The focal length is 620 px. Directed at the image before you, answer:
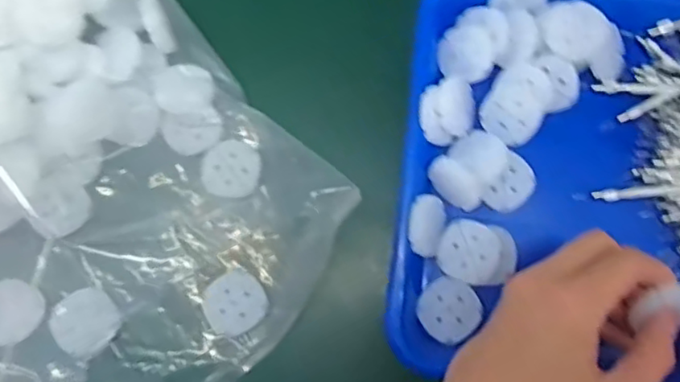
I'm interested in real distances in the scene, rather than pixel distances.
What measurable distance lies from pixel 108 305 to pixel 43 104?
0.13 meters

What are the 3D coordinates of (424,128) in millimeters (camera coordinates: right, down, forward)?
(52, -38, 371)

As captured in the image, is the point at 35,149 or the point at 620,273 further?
the point at 35,149

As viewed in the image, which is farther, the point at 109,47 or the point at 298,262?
the point at 109,47

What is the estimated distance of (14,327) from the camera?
394 millimetres

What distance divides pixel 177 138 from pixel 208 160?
0.03 m

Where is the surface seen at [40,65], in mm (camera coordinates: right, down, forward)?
(-178, -77, 391)

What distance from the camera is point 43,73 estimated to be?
0.39 metres

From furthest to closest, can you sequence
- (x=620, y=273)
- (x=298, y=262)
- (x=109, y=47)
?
1. (x=109, y=47)
2. (x=298, y=262)
3. (x=620, y=273)

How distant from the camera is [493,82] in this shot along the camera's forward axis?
384mm

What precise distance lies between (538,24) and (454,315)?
187 millimetres

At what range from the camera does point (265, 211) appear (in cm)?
39.8

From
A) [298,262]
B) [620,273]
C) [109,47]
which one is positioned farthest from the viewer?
[109,47]

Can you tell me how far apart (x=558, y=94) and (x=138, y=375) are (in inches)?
11.96

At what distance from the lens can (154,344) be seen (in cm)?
39.4

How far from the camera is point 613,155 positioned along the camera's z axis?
378 millimetres

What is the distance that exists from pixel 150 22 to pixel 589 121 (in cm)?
28.4

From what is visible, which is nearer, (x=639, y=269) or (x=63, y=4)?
(x=639, y=269)

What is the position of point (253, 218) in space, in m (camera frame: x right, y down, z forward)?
(-0.053, 0.016, 0.401)

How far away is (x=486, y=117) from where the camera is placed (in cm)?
38.3

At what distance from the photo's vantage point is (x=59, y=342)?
0.39 metres

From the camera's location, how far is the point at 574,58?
14.55 inches

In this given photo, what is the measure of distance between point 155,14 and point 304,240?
17.1 cm
